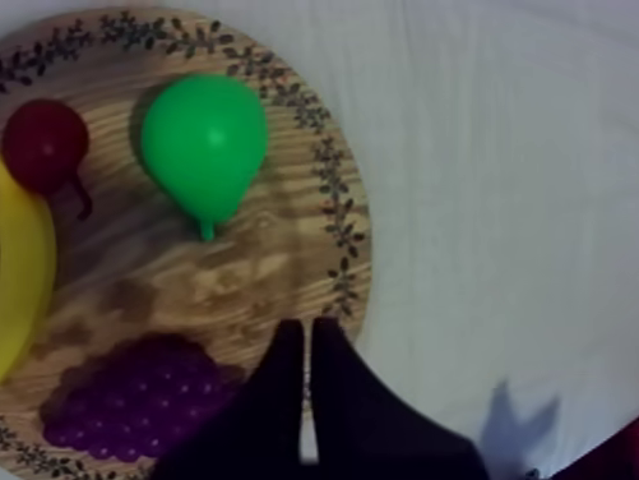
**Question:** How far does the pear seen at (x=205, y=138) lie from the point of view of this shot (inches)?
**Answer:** I'd say 9.5 inches.

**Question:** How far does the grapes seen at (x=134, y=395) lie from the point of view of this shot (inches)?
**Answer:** I'd say 10.5 inches.

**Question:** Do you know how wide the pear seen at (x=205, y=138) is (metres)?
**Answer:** About 0.068 metres, judging by the image.

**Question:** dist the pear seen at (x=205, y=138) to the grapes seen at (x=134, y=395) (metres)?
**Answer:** About 0.151 metres, straight-line.

